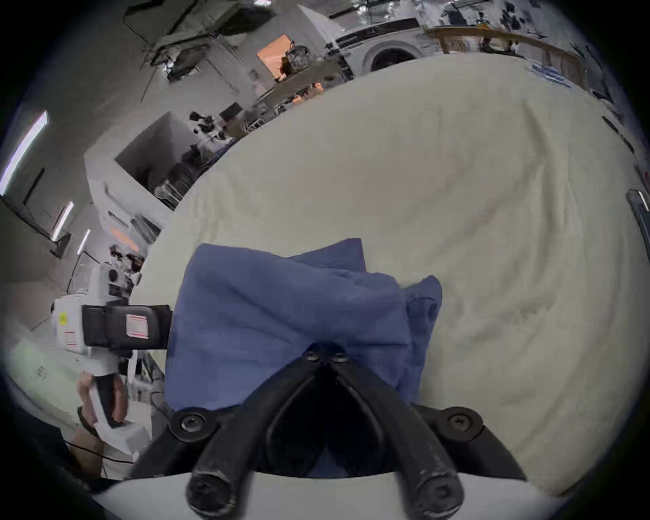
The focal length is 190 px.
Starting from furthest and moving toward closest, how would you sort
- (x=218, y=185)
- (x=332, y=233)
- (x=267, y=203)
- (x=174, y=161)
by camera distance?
(x=174, y=161)
(x=218, y=185)
(x=267, y=203)
(x=332, y=233)

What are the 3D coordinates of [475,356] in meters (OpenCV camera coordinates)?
(0.079, 0.051, 0.072)

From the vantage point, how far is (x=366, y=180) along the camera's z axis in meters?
0.18

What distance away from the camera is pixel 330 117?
352 mm

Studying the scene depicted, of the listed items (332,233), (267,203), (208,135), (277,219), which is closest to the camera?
(332,233)

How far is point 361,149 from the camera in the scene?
219 millimetres

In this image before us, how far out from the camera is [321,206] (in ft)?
0.64

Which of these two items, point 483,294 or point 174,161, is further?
point 174,161

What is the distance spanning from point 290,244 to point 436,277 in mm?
135

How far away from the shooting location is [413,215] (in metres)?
0.14

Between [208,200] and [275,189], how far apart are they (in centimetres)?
35.0

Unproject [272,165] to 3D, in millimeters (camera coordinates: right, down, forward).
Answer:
(-106, -191, 348)

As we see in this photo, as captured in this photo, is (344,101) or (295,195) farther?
(344,101)

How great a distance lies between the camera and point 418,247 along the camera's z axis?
12.1 centimetres

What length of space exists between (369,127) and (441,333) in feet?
0.94

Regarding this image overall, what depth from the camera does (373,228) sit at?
149mm

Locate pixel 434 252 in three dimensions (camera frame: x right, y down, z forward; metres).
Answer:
(0.072, -0.005, 0.113)

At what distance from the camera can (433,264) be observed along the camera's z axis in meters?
0.11

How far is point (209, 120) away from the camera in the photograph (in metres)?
2.68

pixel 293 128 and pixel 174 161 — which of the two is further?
pixel 174 161

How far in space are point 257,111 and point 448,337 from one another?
259.03 inches

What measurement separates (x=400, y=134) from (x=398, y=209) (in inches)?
5.34

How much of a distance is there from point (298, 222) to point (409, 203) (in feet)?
0.37
